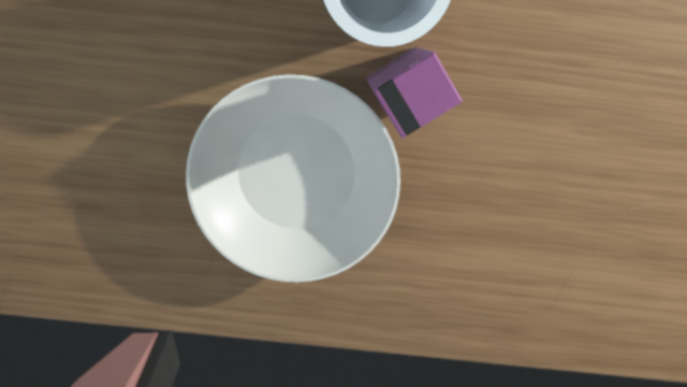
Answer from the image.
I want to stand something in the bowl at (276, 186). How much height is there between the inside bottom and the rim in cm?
About 2.0 centimeters
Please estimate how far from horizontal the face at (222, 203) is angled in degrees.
About 40°
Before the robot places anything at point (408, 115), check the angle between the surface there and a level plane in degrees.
About 0°
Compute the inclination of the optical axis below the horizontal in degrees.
About 74°
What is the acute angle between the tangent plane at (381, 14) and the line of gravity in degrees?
About 90°
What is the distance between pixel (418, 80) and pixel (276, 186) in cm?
About 10.4 centimeters
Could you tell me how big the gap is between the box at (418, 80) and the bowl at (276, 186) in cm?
About 0.4 centimeters
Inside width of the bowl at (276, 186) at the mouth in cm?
About 10.0 centimeters
